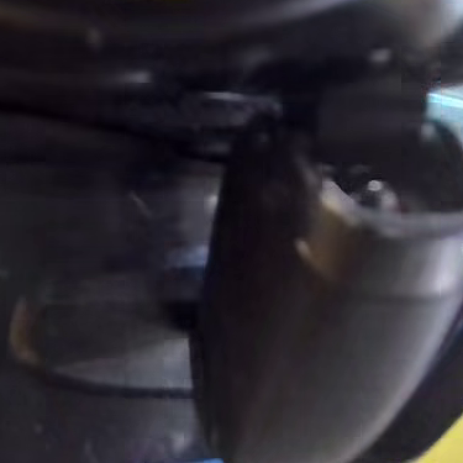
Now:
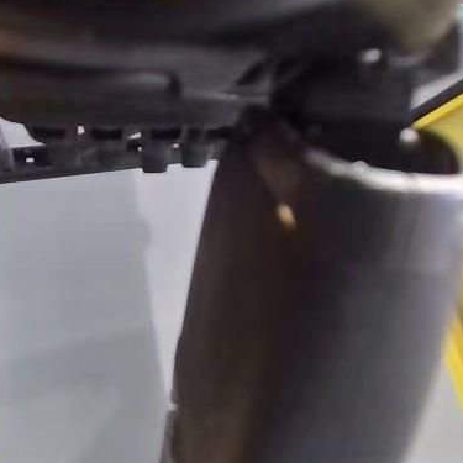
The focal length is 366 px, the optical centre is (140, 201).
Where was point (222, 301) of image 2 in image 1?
on the gripper
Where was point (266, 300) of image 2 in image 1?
on the gripper
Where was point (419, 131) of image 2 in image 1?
on the gripper
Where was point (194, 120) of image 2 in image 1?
on the gripper
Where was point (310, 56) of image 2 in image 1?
on the gripper
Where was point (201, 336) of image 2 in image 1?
on the gripper
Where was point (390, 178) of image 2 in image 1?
moved
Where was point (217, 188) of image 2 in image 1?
on the gripper
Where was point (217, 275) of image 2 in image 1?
on the gripper
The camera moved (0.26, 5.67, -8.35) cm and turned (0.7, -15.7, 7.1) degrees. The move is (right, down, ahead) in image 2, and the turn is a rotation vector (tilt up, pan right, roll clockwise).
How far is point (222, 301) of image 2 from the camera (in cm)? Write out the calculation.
Match in image 1: it moves with the camera, so can't triangulate
Estimated depth ≈ 6.3 cm
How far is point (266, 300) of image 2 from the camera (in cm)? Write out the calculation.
Match in image 1: it moves with the camera, so can't triangulate
Estimated depth ≈ 5.3 cm
